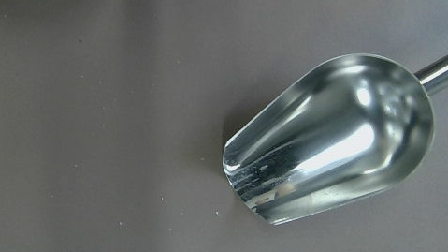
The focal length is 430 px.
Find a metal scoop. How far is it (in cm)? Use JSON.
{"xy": [348, 131], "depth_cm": 30.7}
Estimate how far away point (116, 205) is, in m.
0.335
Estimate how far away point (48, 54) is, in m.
0.337
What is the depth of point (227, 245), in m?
0.334
